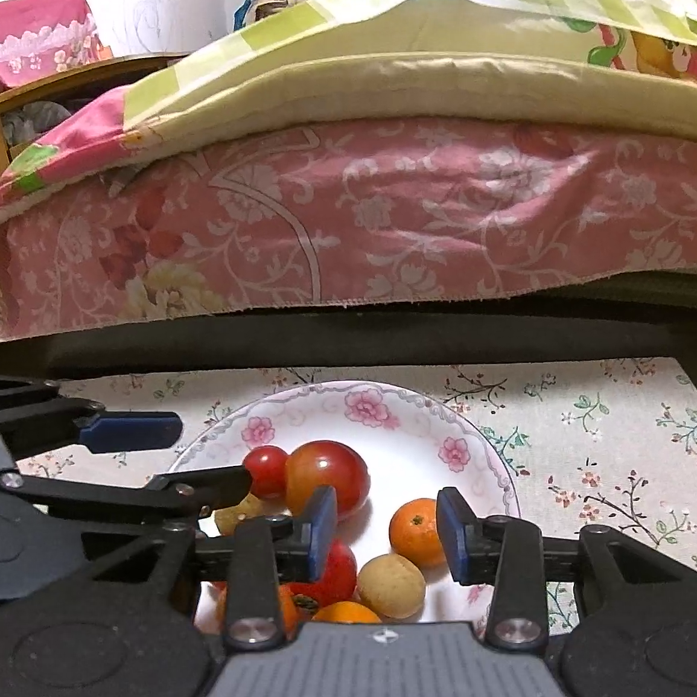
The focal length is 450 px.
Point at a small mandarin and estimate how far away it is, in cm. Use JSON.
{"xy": [417, 532], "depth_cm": 18.0}
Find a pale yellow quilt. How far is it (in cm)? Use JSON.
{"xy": [441, 89], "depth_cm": 21.1}
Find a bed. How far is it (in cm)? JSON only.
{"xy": [381, 227], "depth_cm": 24.5}
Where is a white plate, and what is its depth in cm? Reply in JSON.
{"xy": [381, 410], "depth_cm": 24.3}
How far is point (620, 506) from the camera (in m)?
0.203
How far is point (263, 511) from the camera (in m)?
0.209
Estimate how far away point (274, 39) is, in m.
0.228
